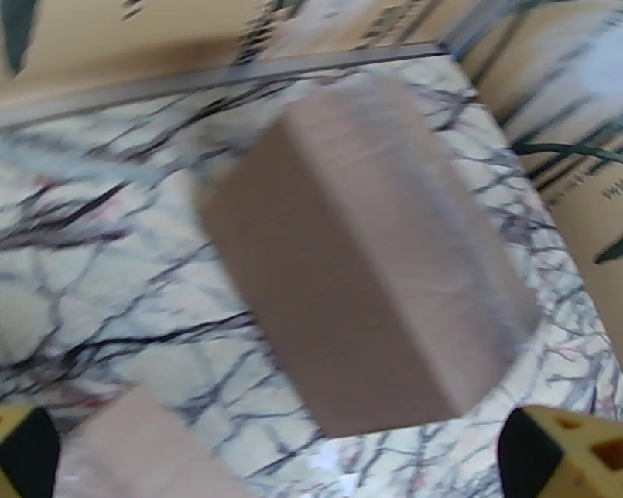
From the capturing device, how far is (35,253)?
1.205ft

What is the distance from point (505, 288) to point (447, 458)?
231mm

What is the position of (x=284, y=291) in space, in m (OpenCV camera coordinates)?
(-0.020, 0.032, 0.385)

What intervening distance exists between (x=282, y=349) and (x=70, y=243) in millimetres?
191

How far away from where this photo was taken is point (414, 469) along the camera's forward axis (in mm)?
460

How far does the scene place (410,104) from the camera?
1.261ft

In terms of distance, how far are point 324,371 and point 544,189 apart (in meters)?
0.574

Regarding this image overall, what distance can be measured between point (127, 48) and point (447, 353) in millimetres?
376

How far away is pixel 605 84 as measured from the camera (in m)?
0.638

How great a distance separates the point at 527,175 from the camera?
2.611 feet

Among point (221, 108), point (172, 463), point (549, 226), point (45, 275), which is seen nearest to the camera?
point (172, 463)

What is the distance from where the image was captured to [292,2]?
500 millimetres

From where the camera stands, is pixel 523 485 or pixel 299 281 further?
pixel 299 281

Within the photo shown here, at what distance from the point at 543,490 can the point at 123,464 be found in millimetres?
174

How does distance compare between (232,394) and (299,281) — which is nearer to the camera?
(299,281)

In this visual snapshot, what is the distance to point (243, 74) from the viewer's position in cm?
55.3

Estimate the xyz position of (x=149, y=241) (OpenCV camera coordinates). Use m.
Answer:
(-0.135, -0.005, 0.421)

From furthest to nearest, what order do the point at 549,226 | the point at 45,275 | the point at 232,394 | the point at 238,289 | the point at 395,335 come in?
the point at 549,226, the point at 238,289, the point at 232,394, the point at 45,275, the point at 395,335

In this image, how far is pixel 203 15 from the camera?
17.56 inches

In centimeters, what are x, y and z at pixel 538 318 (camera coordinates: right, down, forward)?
(17.3, 5.7, 36.4)

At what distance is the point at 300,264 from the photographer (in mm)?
357

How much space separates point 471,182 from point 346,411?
395mm

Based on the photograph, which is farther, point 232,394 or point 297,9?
point 297,9
